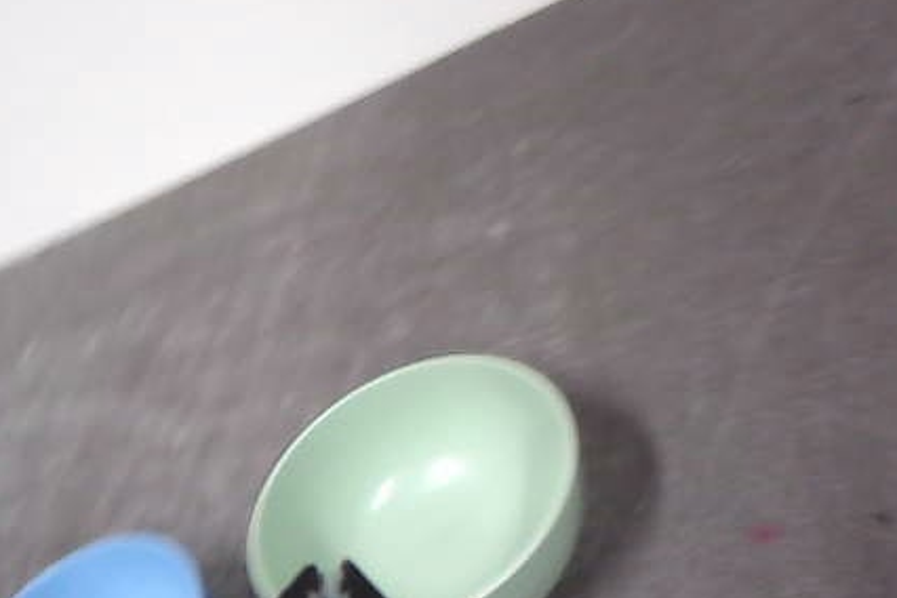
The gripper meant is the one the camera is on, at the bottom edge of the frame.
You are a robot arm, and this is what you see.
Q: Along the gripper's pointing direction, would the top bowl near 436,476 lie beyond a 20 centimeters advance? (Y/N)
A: Y
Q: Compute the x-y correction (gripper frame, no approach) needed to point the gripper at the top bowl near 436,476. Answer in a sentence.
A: To line the gripper up with the top bowl near 436,476 in its own frame, it should move 49 millimeters right and 112 millimeters down.
